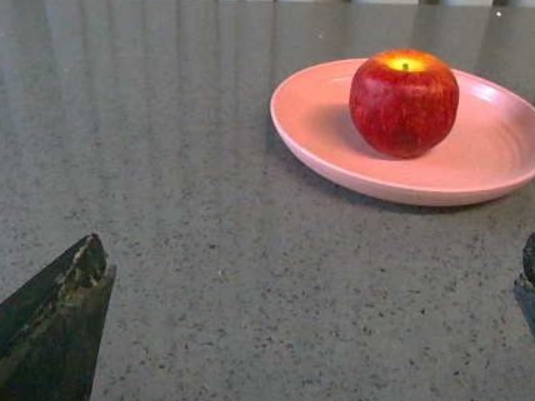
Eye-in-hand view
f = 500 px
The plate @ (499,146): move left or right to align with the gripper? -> Left
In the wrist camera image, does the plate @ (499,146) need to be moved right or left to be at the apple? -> Left
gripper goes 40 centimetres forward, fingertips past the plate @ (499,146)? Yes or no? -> Yes
